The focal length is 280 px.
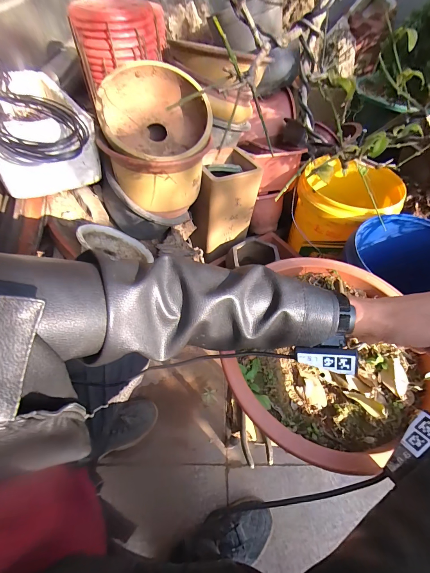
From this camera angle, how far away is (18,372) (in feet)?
0.57

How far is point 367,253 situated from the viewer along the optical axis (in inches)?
34.81

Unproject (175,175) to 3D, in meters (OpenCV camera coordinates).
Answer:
(-0.095, -0.266, 0.665)

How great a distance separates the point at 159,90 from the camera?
0.78 metres

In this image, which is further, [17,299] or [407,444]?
[407,444]

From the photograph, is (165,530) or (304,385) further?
(165,530)

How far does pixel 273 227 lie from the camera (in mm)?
1113

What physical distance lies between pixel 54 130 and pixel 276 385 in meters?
0.68

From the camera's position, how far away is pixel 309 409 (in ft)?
1.20

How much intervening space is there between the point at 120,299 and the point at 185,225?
2.347ft

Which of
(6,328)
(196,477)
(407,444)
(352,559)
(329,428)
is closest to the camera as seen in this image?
(6,328)

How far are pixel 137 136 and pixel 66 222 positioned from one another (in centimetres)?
31.9

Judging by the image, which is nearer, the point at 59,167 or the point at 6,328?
the point at 6,328

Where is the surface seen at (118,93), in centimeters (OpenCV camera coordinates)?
(-24.9, -50.0, 71.8)

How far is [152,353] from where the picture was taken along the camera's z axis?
0.921 ft

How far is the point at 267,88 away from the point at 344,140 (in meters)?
1.00

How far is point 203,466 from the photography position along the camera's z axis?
2.403 ft

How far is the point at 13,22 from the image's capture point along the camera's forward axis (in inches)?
48.04

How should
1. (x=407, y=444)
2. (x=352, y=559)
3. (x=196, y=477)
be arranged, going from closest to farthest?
(x=352, y=559) → (x=407, y=444) → (x=196, y=477)

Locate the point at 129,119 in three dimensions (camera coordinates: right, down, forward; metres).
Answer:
(-0.232, -0.454, 0.753)

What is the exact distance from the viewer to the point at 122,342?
256mm

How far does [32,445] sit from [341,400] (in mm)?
351

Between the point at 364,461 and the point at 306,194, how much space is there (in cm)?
72.5
